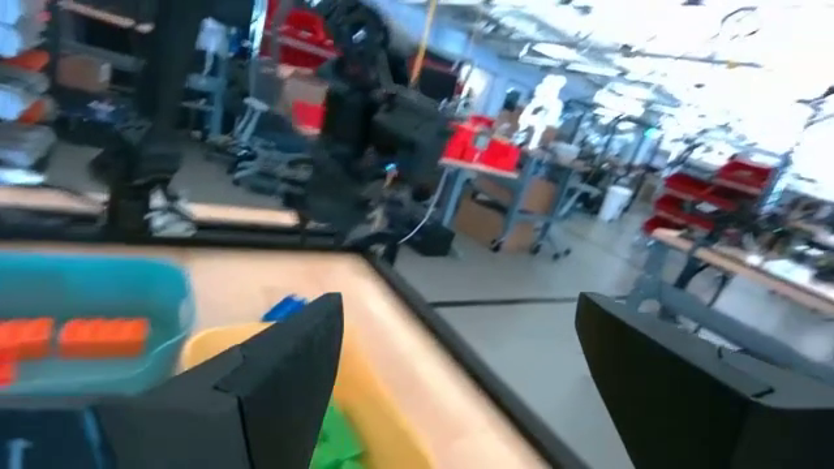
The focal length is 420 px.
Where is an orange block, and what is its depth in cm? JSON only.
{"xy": [91, 338], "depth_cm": 36.8}
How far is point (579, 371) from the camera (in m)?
2.318
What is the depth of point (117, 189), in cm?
54.6
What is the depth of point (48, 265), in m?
0.373
